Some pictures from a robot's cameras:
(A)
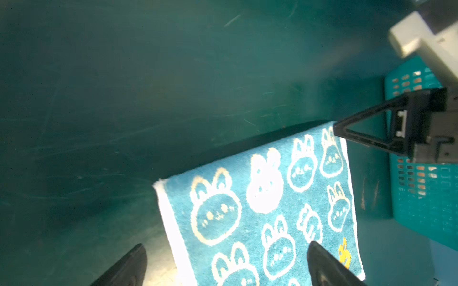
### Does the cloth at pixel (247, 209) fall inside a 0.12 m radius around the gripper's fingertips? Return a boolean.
True

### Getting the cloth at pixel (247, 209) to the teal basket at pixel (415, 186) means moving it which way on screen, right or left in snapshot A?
Right.

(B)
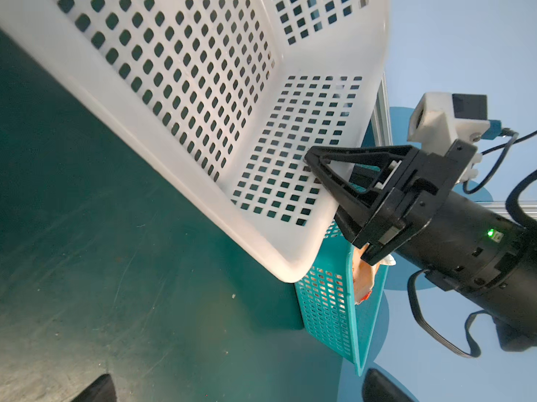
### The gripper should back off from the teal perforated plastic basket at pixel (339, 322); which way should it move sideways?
Left.

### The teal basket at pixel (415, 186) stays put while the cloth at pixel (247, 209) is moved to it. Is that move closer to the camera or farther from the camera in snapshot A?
Farther.

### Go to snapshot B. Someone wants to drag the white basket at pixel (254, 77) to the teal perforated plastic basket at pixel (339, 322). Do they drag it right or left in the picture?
Right.

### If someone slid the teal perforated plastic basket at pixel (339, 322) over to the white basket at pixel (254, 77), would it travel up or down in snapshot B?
Up.

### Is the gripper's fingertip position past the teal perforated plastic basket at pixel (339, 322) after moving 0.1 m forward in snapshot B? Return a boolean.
False

